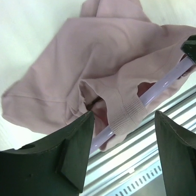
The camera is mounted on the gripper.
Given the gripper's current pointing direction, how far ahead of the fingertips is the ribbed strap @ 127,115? 14 mm
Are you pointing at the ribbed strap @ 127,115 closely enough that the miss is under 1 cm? nope
